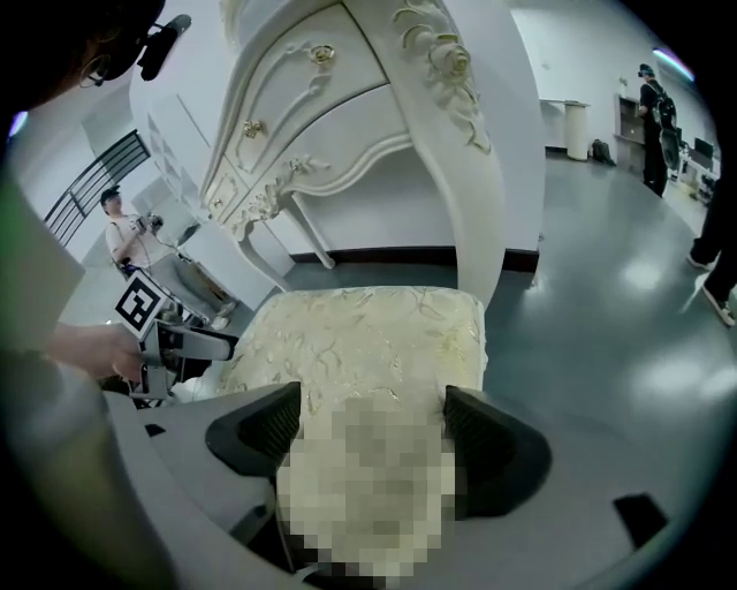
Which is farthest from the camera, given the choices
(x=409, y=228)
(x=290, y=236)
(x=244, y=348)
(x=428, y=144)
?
(x=290, y=236)

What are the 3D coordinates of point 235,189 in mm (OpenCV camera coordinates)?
(-359, -295, 356)

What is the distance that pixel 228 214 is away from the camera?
18.33 inches

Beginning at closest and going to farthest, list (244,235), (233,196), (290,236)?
(233,196) → (244,235) → (290,236)

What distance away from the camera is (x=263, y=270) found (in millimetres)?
787

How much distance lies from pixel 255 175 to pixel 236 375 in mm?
381

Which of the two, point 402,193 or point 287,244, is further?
point 287,244

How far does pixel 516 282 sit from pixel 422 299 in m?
0.648

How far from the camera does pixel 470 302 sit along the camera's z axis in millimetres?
138

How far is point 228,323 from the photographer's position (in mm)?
1406

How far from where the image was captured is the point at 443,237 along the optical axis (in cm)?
66.3

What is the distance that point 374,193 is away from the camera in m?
0.654

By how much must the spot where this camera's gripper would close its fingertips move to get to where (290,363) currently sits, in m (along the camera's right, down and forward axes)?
(-0.072, 0.013, 0.056)

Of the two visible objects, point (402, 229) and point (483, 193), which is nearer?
point (483, 193)

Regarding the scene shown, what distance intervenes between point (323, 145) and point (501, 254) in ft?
0.859

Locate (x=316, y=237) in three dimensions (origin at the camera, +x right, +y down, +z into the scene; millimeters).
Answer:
(-326, -378, 1022)

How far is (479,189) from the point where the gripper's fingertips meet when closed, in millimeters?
199

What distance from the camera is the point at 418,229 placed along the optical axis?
0.694 metres

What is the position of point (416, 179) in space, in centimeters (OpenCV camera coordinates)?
(16.6, -41.8, 52.7)

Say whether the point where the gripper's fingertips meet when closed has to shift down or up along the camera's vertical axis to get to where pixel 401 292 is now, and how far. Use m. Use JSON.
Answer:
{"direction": "up", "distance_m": 0.060}

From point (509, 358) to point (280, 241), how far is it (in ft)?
5.489

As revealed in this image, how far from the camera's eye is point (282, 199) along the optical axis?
335 millimetres

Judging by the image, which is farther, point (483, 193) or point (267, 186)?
point (267, 186)

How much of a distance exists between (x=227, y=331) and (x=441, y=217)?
1.822 meters

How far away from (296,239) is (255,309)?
67.8cm

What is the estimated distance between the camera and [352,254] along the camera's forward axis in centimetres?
104.4

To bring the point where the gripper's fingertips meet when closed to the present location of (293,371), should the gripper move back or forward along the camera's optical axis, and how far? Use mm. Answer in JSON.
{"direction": "forward", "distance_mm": 48}
